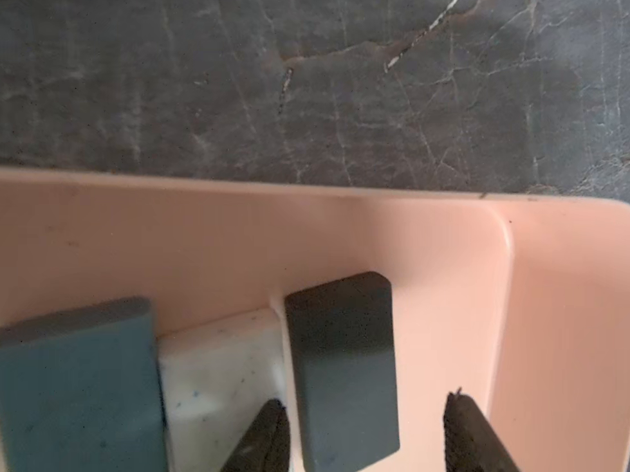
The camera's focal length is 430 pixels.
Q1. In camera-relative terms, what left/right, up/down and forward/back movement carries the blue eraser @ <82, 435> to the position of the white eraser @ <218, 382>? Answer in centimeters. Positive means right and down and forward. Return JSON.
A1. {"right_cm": 1.9, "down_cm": -0.4, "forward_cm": 1.1}

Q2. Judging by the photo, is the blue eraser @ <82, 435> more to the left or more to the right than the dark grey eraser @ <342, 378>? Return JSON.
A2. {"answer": "left"}

